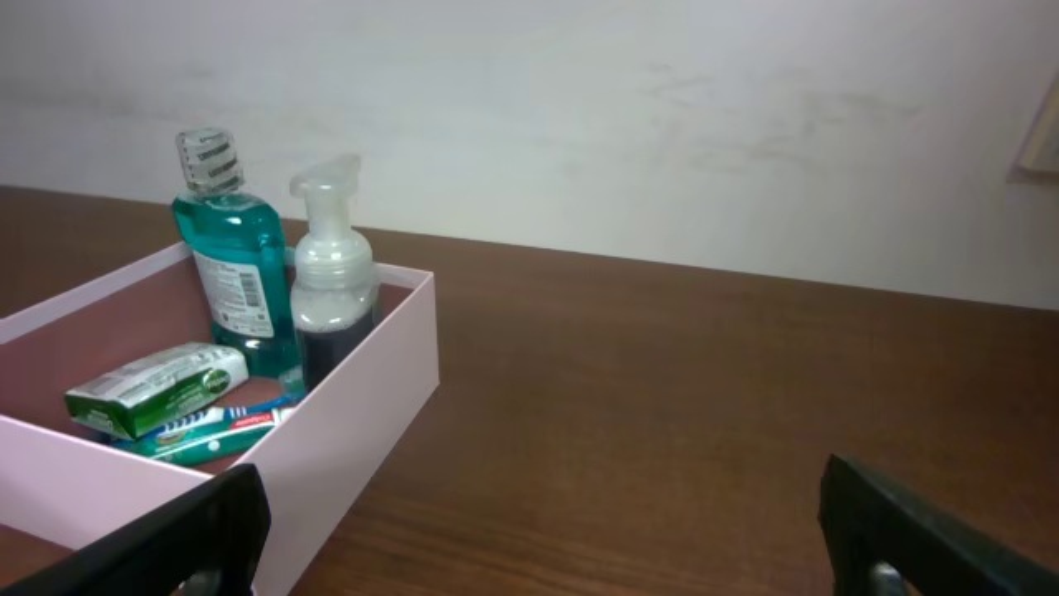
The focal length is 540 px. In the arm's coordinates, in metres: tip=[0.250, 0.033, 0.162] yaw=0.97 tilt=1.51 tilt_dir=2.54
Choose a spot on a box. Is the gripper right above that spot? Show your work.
Box: at (78, 487)
Spot straight below the gripper: below the picture
Gap right in the picture ≈ -0.189 m
Gap up in the picture ≈ 0.096 m
Picture right, in the arm's axes = (cos(yaw), sin(yaw)) = (cos(0.97), sin(0.97)) = (0.565, 0.825)
Picture up, in the arm's axes = (-sin(yaw), cos(yaw)) = (-0.825, 0.565)
Move = gap right × picture right + gap up × picture up = -0.189 × (0.565, 0.825) + 0.096 × (-0.825, 0.565) = (-0.186, -0.102) m
Goal = tip + move = (0.250, 0.033) + (-0.186, -0.102) = (0.064, -0.069) m
Length of the move = √((-0.186)² + (-0.102)²) = 0.212 m
Lined up (within 0.02 m)? 0.212 ≥ 0.02, so no
